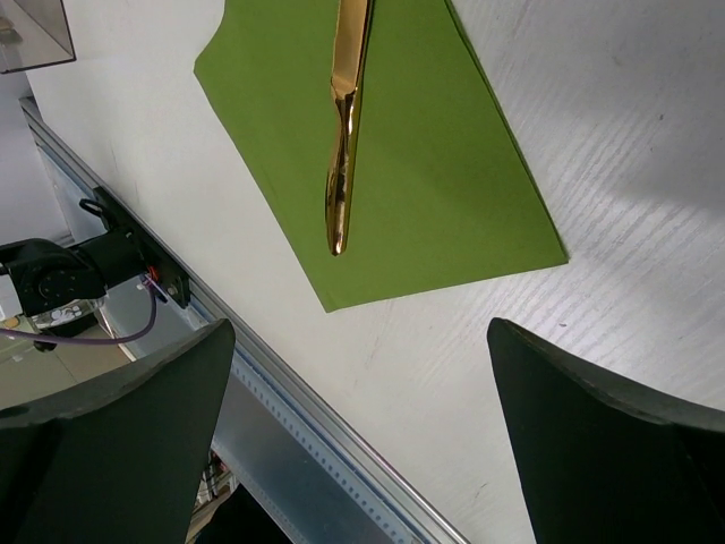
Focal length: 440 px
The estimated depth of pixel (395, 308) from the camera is 0.29 meters.
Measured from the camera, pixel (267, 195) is 0.32 meters away.
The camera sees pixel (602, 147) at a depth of 0.16 meters.
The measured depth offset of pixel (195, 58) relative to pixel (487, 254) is 0.08 meters.
